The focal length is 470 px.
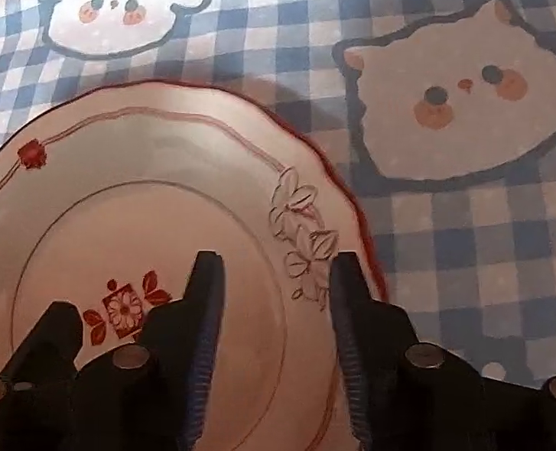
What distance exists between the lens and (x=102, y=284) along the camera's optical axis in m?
0.171

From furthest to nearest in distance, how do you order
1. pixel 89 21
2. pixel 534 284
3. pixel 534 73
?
pixel 89 21 > pixel 534 73 > pixel 534 284

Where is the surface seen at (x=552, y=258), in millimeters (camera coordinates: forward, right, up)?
(149, 98, -15)

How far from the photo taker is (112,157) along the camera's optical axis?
170 millimetres

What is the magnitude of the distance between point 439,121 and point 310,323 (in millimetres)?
93

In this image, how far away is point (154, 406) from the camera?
0.227ft

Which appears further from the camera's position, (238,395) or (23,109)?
(23,109)

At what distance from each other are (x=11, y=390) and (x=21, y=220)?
12.5 cm

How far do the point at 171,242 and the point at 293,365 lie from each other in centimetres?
6.3

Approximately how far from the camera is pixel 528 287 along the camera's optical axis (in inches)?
5.84

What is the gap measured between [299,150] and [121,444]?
0.346 ft

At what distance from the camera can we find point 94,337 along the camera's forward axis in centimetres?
16.5

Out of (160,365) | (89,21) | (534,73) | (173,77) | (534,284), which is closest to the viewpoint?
(160,365)

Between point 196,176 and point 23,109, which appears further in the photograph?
point 23,109

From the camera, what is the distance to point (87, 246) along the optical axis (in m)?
0.175

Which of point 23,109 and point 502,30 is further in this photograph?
point 23,109

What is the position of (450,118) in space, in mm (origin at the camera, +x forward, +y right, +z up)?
(173, 68, 40)

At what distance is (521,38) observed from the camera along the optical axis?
6.90 inches

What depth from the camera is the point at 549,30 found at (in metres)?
0.174

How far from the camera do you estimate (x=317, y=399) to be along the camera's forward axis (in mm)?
128

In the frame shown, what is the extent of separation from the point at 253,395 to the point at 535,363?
0.314 feet

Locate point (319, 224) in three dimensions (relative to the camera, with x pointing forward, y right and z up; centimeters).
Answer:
(13.9, 1.2, 0.0)
